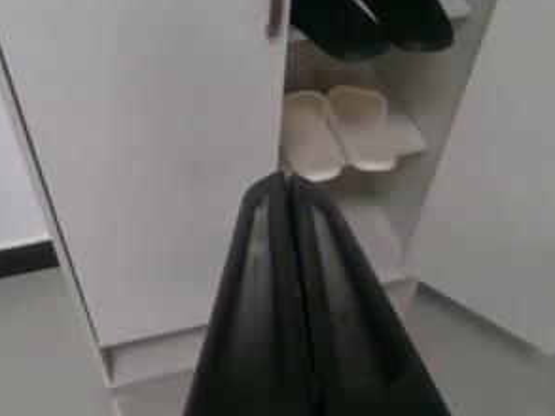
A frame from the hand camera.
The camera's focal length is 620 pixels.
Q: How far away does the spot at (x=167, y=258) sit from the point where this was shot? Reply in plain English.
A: Estimated at 0.866 metres.
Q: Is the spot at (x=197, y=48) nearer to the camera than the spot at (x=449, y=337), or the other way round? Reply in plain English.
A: The spot at (x=197, y=48) is closer to the camera.
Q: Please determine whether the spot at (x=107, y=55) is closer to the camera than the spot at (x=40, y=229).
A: Yes
